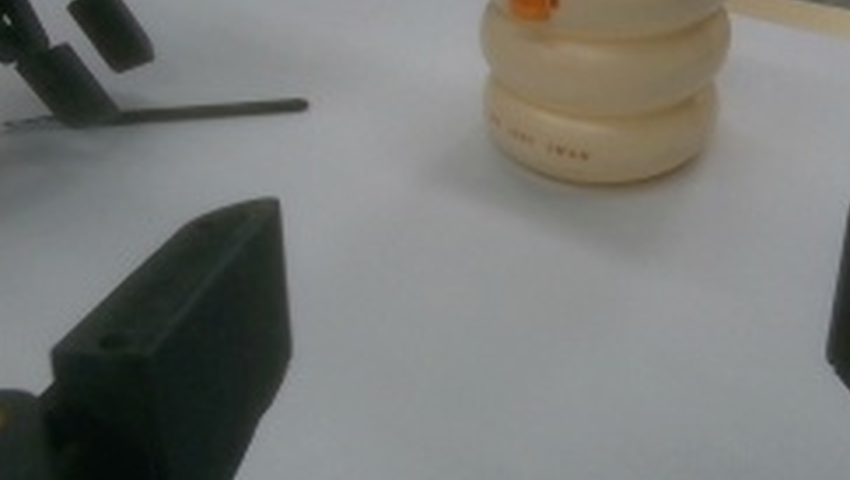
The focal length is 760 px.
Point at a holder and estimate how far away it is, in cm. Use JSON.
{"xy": [606, 33], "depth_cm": 27.0}
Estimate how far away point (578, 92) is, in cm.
28.4
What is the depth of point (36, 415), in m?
0.061
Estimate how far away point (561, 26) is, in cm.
27.1
